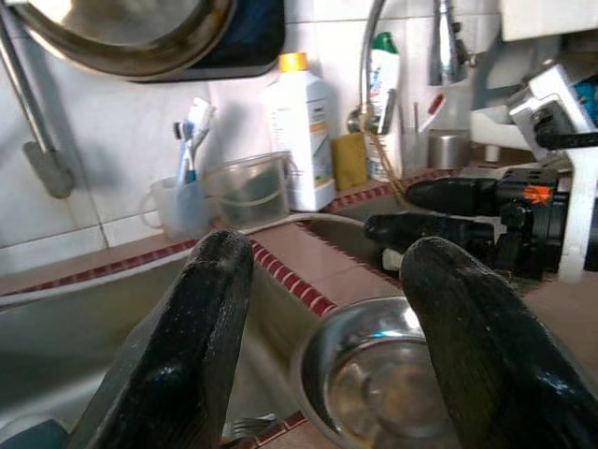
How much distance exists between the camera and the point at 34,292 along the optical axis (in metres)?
0.429

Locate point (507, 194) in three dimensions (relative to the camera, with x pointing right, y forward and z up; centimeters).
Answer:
(12.7, 23.0, 1.7)

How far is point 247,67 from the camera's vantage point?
1.760ft

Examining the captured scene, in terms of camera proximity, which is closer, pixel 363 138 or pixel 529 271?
pixel 529 271

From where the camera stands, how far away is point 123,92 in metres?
0.493

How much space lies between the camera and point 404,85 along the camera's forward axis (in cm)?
71.2

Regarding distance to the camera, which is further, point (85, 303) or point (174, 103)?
point (174, 103)

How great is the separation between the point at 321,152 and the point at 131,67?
271mm

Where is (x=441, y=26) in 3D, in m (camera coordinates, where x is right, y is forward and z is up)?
(0.183, 0.490, 0.255)

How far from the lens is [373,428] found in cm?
21.7

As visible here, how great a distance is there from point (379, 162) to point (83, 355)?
530mm

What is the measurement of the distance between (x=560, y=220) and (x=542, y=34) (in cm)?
50.5

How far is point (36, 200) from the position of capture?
0.478m

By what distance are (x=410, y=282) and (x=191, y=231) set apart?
456 millimetres

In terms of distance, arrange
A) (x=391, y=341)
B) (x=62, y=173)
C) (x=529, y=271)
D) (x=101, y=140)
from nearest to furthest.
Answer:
1. (x=529, y=271)
2. (x=391, y=341)
3. (x=62, y=173)
4. (x=101, y=140)

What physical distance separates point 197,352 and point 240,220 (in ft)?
1.479

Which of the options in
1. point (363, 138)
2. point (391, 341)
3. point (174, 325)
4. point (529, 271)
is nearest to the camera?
point (174, 325)

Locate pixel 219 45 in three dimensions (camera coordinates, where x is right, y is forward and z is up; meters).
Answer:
(-0.108, 0.494, 0.232)

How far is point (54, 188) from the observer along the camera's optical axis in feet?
1.387

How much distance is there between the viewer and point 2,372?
425 millimetres

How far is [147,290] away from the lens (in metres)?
0.483

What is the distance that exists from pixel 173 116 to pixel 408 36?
0.451 metres

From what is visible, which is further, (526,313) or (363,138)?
(363,138)
